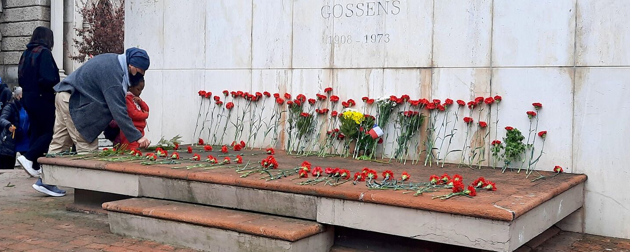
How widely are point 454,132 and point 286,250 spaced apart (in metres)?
2.44

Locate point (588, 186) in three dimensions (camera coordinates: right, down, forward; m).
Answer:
(2.23, 0.49, 5.41)

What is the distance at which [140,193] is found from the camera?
546cm

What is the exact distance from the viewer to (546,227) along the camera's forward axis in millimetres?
4529

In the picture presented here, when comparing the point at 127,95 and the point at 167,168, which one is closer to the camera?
the point at 167,168

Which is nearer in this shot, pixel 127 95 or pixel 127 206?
pixel 127 206

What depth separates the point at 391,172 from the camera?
4716mm

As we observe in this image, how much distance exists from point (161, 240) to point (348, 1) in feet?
10.3

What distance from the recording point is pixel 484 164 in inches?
231

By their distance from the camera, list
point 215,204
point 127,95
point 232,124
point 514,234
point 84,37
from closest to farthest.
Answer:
1. point 514,234
2. point 215,204
3. point 127,95
4. point 232,124
5. point 84,37

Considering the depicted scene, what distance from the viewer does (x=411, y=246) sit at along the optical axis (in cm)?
440

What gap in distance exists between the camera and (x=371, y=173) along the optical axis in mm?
4722

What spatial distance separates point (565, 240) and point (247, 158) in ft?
9.30

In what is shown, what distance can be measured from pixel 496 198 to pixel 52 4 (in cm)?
1663

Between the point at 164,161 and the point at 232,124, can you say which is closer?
the point at 164,161

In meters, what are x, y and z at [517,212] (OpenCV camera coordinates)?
(1.14, 0.48, 3.72)

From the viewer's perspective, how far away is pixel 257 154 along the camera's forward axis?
21.7 ft

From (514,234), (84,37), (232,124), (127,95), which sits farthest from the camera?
(84,37)

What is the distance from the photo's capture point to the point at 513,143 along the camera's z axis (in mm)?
5581

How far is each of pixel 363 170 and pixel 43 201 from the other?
11.9ft

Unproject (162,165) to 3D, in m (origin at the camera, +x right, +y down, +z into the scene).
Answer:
(-1.31, 0.34, 5.56)

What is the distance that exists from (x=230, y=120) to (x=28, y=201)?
2.32 m

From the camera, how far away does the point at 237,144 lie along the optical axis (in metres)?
7.35
